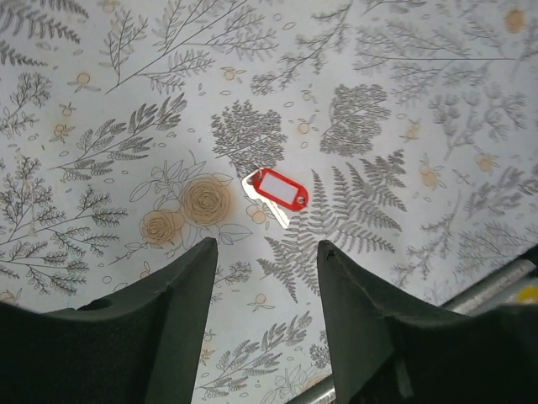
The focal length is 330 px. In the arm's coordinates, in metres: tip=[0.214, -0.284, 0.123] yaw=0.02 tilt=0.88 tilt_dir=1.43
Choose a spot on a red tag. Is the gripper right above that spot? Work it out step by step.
Red tag: at (282, 190)
Where the gripper would land: (236, 227)
Offset right in the image: about 0.037 m
Offset up in the image: about 0.029 m
Image right, in the arm's axes = (cos(yaw), sin(yaw)) = (cos(0.02), sin(0.02)) = (1.000, 0.020)
Image up, in the arm's axes = (-sin(yaw), cos(yaw)) = (-0.020, 1.000)
Move = offset right * image right + offset up * image up = 0.037 * (1.000, 0.020) + 0.029 * (-0.020, 1.000) = (0.036, 0.030) m
Goal = tip + move = (0.214, -0.284) + (0.036, 0.030) = (0.250, -0.254) m
Length of the move = sqrt(0.036^2 + 0.030^2) = 0.047 m
Lined up (within 0.02 m)? 0.047 >= 0.02, so no
